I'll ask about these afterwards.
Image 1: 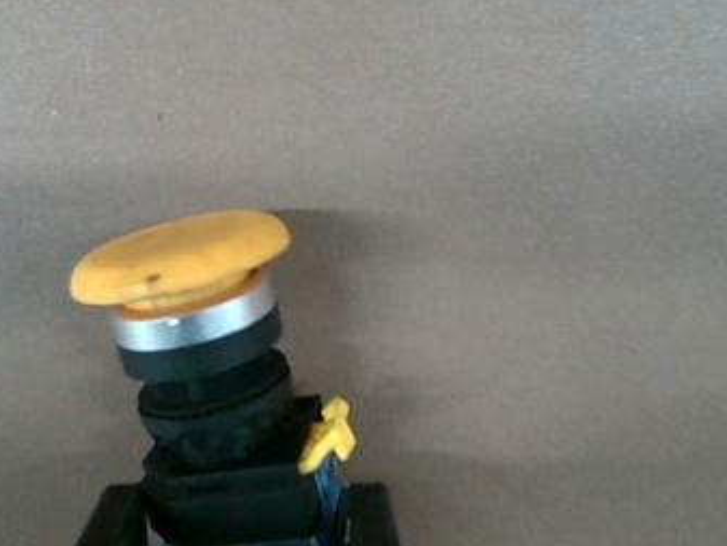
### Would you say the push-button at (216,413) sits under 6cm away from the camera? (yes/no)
no

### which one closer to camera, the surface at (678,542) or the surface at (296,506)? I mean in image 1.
The surface at (296,506), by the look of it.

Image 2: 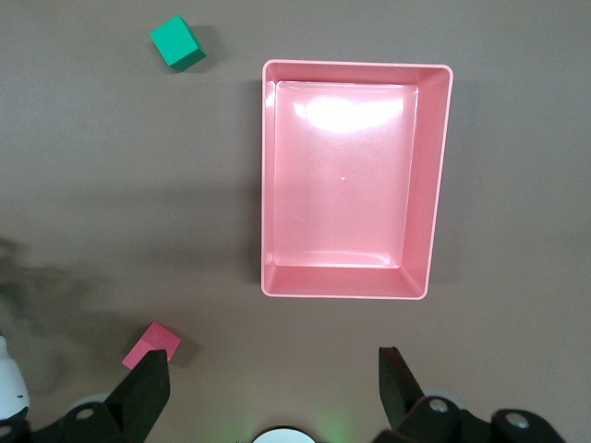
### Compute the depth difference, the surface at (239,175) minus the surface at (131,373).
45cm more distance.

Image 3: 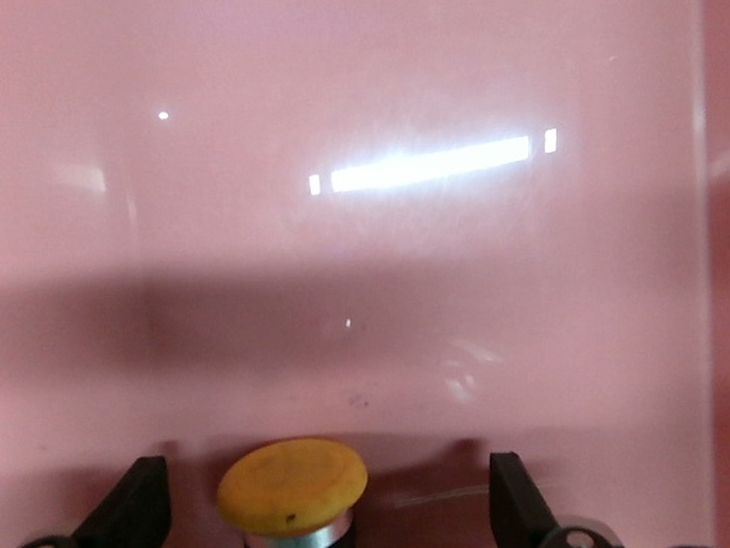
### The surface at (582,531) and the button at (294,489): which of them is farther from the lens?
I'd go with the button at (294,489).

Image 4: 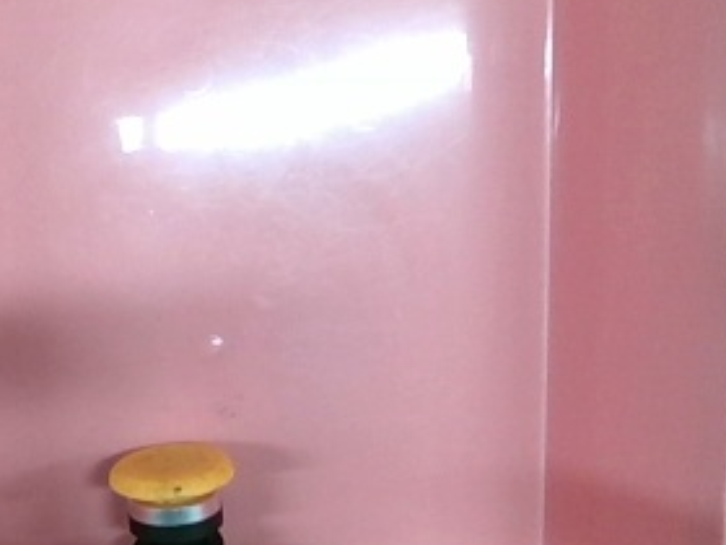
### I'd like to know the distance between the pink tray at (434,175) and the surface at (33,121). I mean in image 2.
Straight line: 61cm.

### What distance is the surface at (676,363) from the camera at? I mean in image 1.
Estimated at 18cm.

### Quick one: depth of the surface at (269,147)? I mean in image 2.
The depth is 51cm.

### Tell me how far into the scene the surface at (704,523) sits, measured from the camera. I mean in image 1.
It's 18cm away.

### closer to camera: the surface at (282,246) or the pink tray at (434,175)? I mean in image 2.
The pink tray at (434,175), by the look of it.

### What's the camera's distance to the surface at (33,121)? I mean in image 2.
Depth: 56cm.

